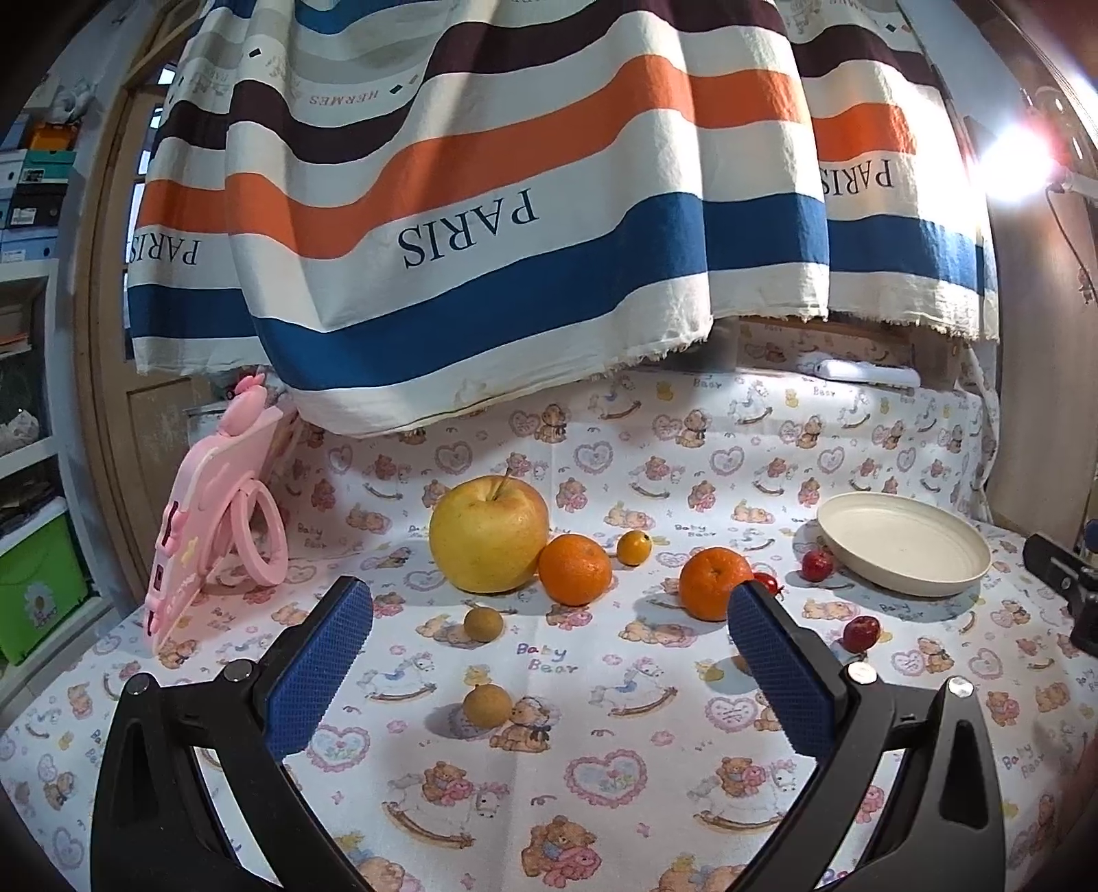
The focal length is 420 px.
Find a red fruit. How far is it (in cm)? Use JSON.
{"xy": [863, 630], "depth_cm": 18.7}
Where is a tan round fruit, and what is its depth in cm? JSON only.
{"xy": [486, 704], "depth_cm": 17.3}
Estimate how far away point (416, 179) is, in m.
0.279
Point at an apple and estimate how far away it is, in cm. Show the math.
Location: (489, 527)
Endpoints: (429, 534), (548, 534)
Span in the image = 548 - 429 = 119 px
True span ≈ 8.3 cm
Depth = focal length × true span / span in the image = 420 × 8.3 / 119 = 29.3 cm
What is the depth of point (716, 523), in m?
0.391
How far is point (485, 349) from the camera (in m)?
0.325
